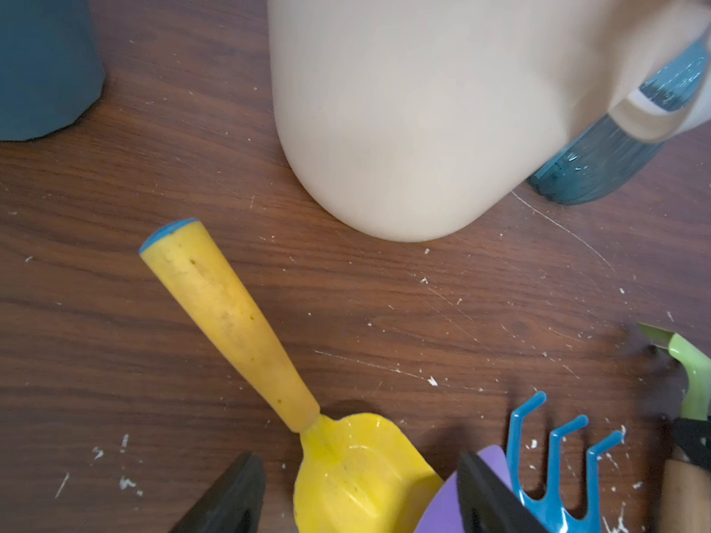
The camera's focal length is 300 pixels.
What side-to-side motion aligns the claw with the yellow scoop at (358,475)?
Answer:
The side-to-side move that centers the gripper on the yellow scoop at (358,475) is 0.1 cm right.
Along the approach vector, what's the offset from the TCP to the yellow scoop at (358,475)?
Answer:
Measured along the approach axis, the fingertips are short of the yellow scoop at (358,475) by 3.6 cm.
Along the gripper frame's vertical axis, how far is the yellow scoop at (358,475) from where the gripper points?
Answer:
From the hand camera's perspective, the yellow scoop at (358,475) is offset from the gripper centerline by 6.5 cm down.
